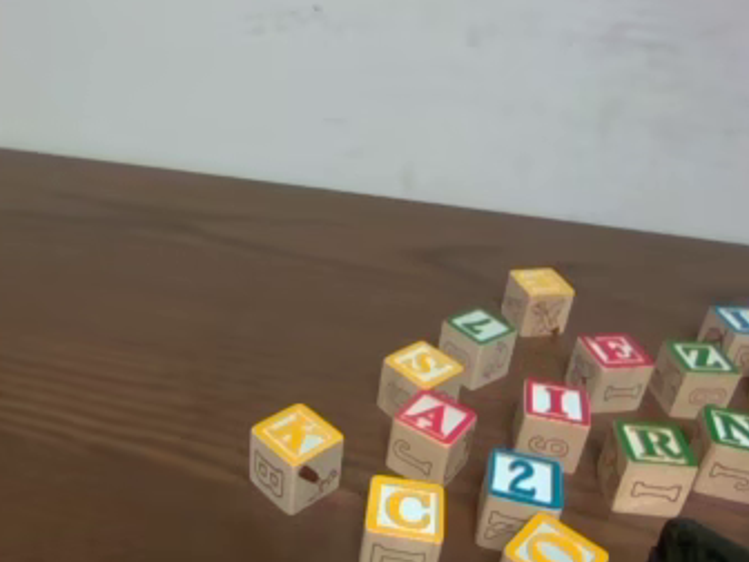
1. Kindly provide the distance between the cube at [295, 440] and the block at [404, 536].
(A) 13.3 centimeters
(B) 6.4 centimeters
B
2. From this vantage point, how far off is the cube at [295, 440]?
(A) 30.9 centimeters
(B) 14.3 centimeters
A
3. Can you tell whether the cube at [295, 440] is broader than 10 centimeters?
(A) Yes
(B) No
B
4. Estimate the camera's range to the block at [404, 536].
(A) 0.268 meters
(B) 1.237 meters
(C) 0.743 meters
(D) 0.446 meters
A
